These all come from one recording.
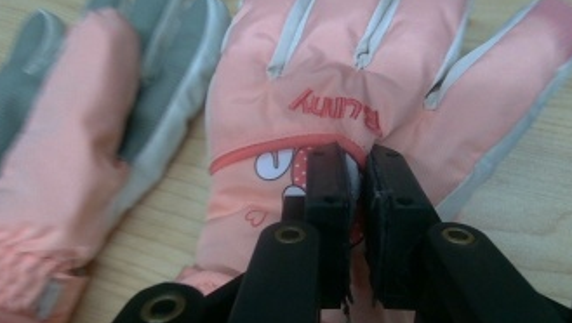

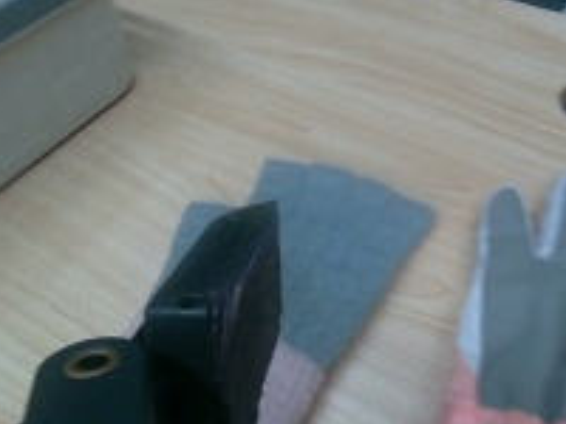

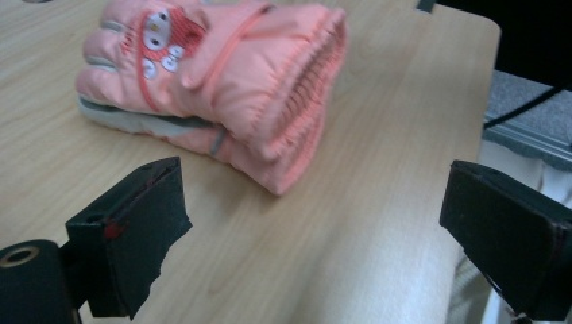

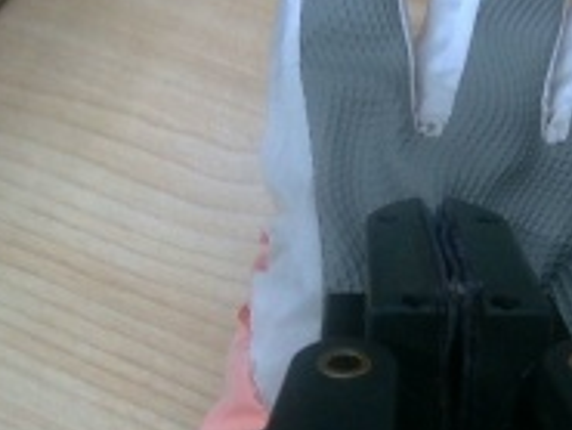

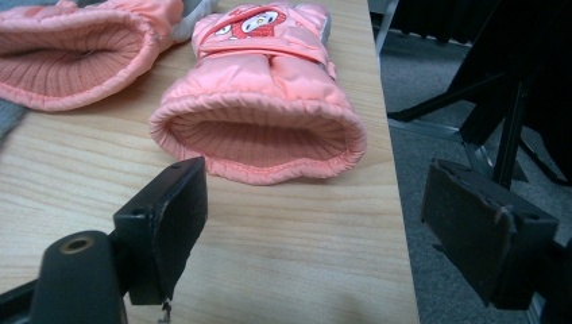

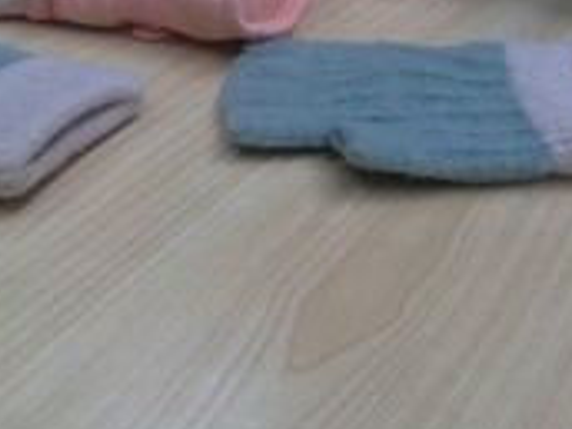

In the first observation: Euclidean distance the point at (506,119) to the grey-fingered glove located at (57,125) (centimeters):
16
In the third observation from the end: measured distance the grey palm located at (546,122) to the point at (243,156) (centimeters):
8
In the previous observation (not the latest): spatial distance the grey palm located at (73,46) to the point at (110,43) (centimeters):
2
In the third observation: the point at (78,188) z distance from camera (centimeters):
21
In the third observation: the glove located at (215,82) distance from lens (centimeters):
16
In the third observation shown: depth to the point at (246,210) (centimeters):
20
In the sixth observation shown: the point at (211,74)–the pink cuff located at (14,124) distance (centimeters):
10
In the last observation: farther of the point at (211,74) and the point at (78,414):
point at (211,74)
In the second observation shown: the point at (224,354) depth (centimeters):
7
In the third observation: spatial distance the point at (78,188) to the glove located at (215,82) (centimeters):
13
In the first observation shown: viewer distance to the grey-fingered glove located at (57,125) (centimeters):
15
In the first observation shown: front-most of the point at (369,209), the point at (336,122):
point at (369,209)
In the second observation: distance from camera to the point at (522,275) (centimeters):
23
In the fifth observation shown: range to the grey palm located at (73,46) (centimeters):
16
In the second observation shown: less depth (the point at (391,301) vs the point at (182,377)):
point at (182,377)
